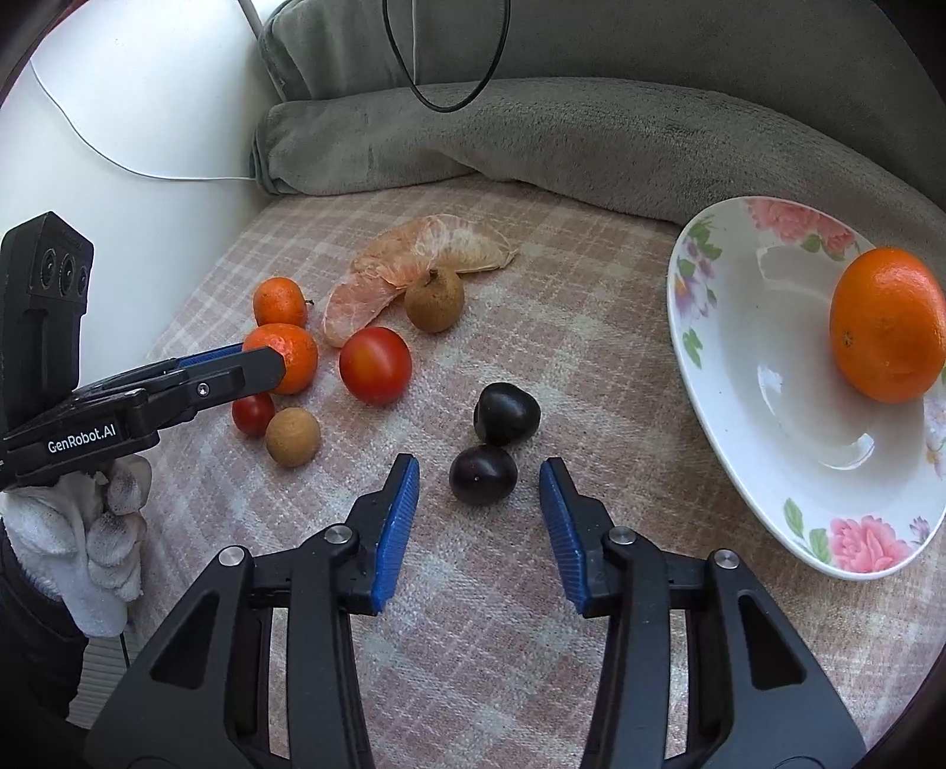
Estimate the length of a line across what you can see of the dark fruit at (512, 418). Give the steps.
Actual size ≈ 2.2 cm
Edges: (476, 404), (537, 429)
Size in pixels = √((537 − 476)² + (429 − 404)²) = 66 px
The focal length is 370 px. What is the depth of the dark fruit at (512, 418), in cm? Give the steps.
Distance = focal length × actual size / size in pixels = 370 × 2.2 / 66 = 12.3 cm
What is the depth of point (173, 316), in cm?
27.2
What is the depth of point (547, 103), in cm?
16.0
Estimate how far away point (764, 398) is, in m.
0.108
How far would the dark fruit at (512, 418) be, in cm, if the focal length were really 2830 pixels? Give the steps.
Distance = focal length × actual size / size in pixels = 2830 × 2.2 / 66 = 94.3 cm
